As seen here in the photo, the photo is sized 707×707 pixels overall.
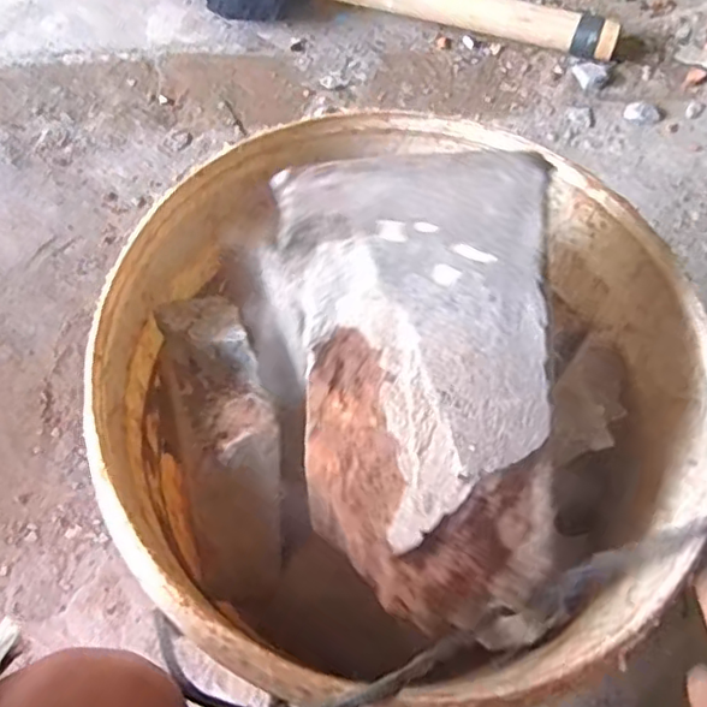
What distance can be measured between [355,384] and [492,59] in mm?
689

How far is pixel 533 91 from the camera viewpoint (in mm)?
873

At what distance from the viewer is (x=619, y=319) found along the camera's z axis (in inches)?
17.28

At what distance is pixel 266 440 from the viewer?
1.171 feet

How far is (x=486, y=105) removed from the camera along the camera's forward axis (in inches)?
34.38

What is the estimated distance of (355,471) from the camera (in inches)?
13.34

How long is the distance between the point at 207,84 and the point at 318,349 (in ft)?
2.10

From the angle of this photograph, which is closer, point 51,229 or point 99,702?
point 99,702

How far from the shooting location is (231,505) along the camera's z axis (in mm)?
365

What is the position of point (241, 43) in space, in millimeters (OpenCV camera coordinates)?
(-147, -399, 911)

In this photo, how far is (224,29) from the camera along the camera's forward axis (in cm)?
93.2

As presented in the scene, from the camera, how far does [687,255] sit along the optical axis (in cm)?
79.9

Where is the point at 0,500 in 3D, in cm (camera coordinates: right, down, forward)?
(-32.7, 13.5, 65.3)

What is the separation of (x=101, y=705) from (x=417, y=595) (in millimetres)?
143

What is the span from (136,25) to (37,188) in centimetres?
29.6

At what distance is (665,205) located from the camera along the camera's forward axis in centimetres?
81.8

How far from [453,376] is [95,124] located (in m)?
0.68

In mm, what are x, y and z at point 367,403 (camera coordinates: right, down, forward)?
(5, 22, 339)

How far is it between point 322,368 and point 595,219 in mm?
187
